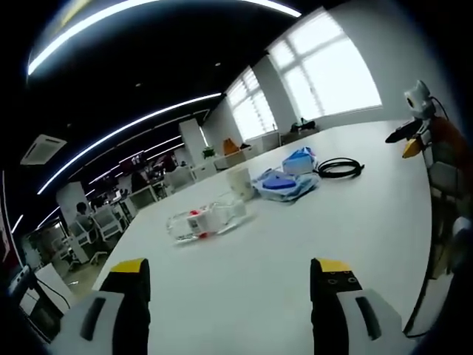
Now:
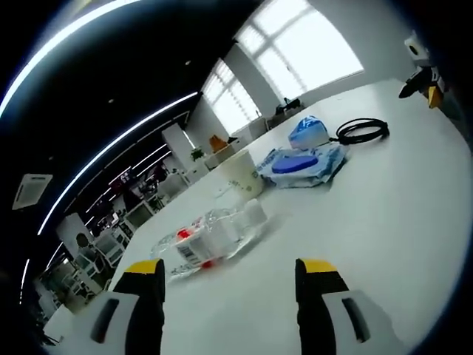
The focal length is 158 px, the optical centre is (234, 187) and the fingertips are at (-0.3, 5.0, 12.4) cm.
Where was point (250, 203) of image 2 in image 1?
[237, 202]
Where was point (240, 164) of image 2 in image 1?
[238, 176]
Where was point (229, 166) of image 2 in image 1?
[230, 175]
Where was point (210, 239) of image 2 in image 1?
[210, 218]
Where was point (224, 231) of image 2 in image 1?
[218, 216]
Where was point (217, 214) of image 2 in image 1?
[218, 204]
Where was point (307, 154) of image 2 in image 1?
[292, 179]
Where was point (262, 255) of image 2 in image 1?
[237, 234]
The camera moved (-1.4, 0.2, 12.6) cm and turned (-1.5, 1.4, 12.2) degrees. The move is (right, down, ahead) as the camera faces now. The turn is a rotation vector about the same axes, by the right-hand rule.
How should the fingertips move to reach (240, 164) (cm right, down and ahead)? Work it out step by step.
In image 1: (238, 176)
Lens distortion: small
Without the rotation = (238, 176) rotated by (1.5, -1.4, -12.2) degrees = (231, 172)
Parallax in x = 231 − 240 = -9 px, too small to triangulate
Estimated depth ≈ 27.7 cm
Right of the camera = (x − centre x) × depth / focal length = (240 − 234) × 27.7 / 158 = 1.1 cm
Down from the camera = (y − centre y) × depth / focal length = (164 − 187) × 27.7 / 158 = -4.0 cm
From the fingertips = (right, down, depth) − fingertips = (1.1, -4.0, 27.7) − (-0.3, 5.0, 12.4) = (1.4, -9.0, 15.3) cm
Between the fingers? no
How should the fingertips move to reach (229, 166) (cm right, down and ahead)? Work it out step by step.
In image 1: (230, 175)
Lens distortion: small
Without the rotation = (230, 175) rotated by (1.5, -1.4, -12.2) degrees = (223, 172)
Parallax in x = 223 − 229 = -6 px, too small to triangulate
Estimated depth ≈ 27.6 cm
Right of the camera = (x − centre x) × depth / focal length = (229 − 234) × 27.6 / 158 = -0.9 cm
Down from the camera = (y − centre y) × depth / focal length = (166 − 187) × 27.6 / 158 = -3.7 cm
From the fingertips = (right, down, depth) − fingertips = (-0.9, -3.7, 27.6) − (-0.3, 5.0, 12.4) = (-0.6, -8.7, 15.2) cm
Between the fingers? no
